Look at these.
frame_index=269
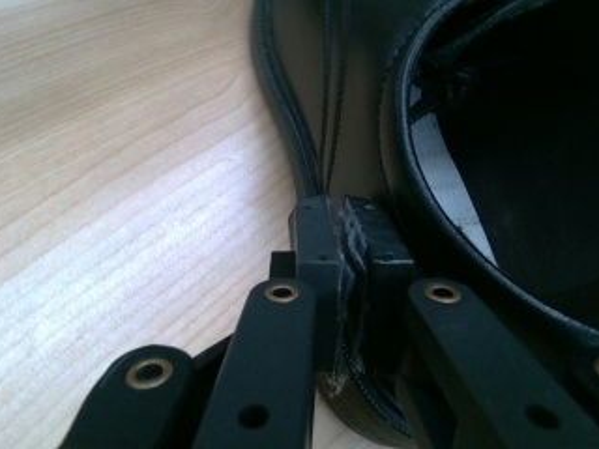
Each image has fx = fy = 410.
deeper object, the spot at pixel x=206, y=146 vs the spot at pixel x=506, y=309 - The spot at pixel x=206, y=146
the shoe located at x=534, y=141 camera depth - 17 cm
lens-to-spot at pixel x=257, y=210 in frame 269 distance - 16 cm
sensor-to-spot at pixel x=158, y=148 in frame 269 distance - 16 cm
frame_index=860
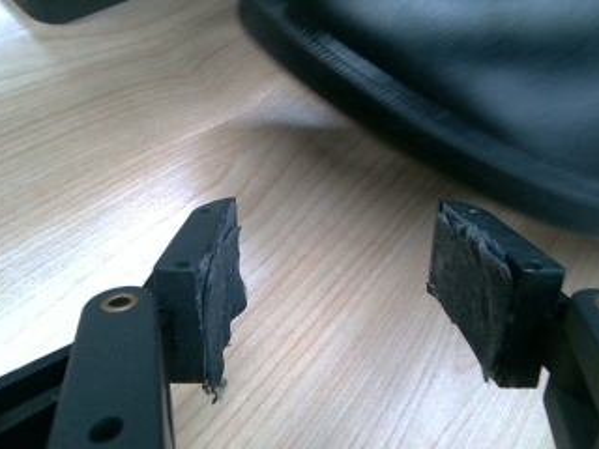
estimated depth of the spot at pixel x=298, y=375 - 15 cm
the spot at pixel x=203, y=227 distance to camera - 9 cm
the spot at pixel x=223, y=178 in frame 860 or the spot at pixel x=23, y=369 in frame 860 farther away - The spot at pixel x=223, y=178 in frame 860
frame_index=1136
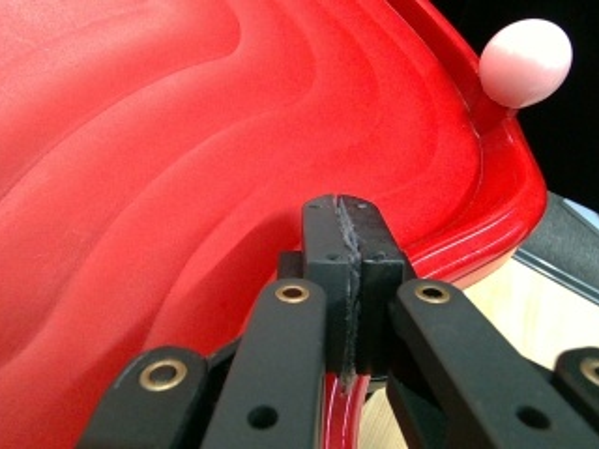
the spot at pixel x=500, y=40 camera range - 17 cm
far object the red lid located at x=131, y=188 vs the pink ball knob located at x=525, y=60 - The pink ball knob
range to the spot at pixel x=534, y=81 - 17 cm
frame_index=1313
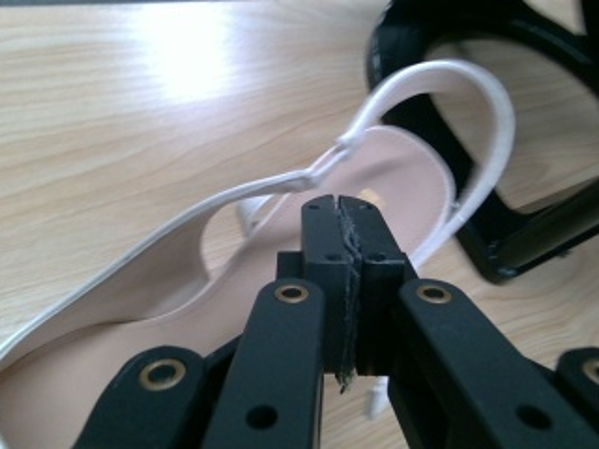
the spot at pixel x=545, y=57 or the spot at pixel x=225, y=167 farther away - The spot at pixel x=545, y=57
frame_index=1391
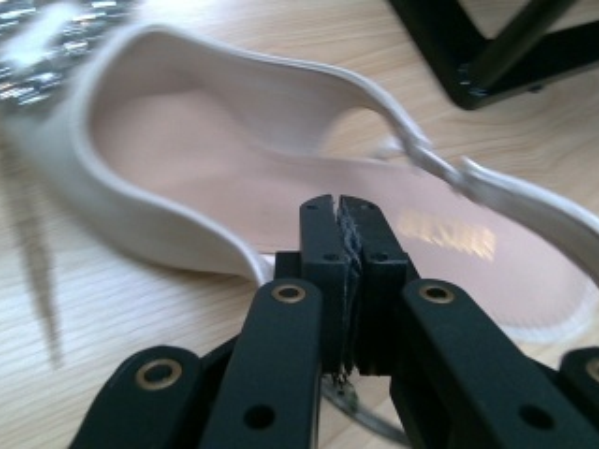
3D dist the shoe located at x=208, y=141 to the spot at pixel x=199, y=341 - 8 cm
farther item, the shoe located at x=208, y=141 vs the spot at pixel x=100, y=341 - The shoe located at x=208, y=141
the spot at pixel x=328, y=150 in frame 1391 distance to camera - 19 cm
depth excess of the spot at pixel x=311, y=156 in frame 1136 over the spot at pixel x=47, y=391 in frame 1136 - 6 cm
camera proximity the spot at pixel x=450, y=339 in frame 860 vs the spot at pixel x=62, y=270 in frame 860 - The spot at pixel x=62, y=270 in frame 860
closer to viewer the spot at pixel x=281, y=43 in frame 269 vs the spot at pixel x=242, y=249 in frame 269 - The spot at pixel x=242, y=249 in frame 269
